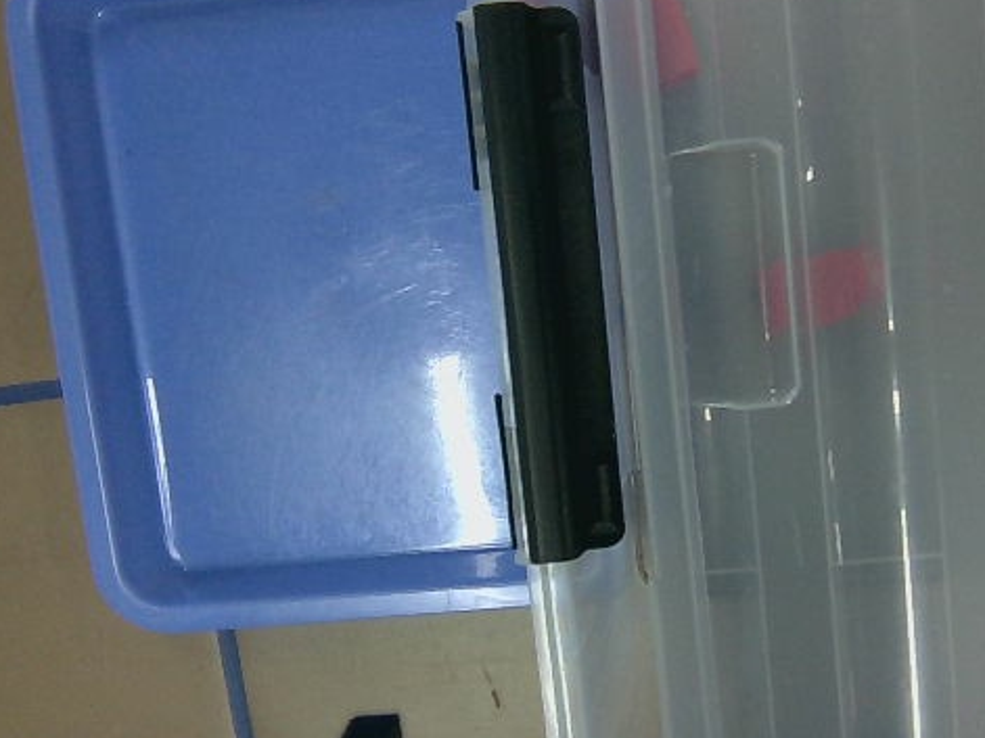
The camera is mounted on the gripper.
Work out how long the latch at pixel (553, 287) is. Answer in a sentence.
I'd guess 17.7 cm.
Looking at the picture, what's the actual width of the latch at pixel (553, 287)? Tell me briefly.
Maybe 3.4 cm.
Distance of the latch at pixel (553, 287) from the lens? Tell me briefly.
Depth: 31.1 cm.
